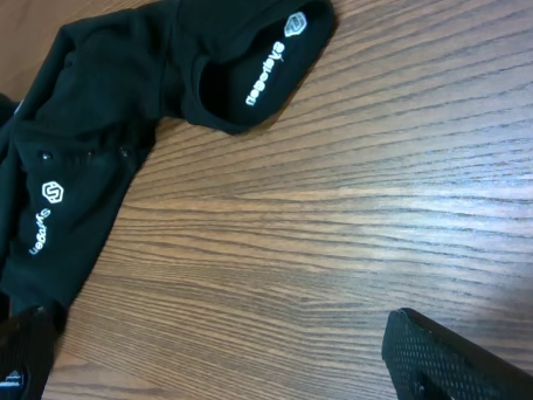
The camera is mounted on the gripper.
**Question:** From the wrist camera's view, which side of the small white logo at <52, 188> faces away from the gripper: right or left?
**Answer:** left

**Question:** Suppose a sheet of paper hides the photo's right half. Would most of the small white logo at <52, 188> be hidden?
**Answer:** no

